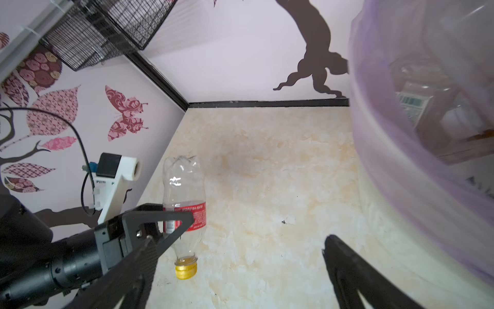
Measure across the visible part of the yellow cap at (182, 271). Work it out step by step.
Real size ≈ 2.4 cm
Opposite edges: (175, 273), (196, 269)
Apparent size = sqrt((196 - 175)^2 + (273 - 269)^2) = 21 px
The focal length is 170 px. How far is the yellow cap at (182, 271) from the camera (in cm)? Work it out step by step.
Distance = focal length * real size / apparent size = 170 * 2.4 / 21 = 19.4 cm
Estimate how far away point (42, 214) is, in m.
0.496
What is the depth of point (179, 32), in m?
0.492
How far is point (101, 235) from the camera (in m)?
0.196
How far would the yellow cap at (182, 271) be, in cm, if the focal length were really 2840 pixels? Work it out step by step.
Distance = focal length * real size / apparent size = 2840 * 2.4 / 21 = 324.6 cm
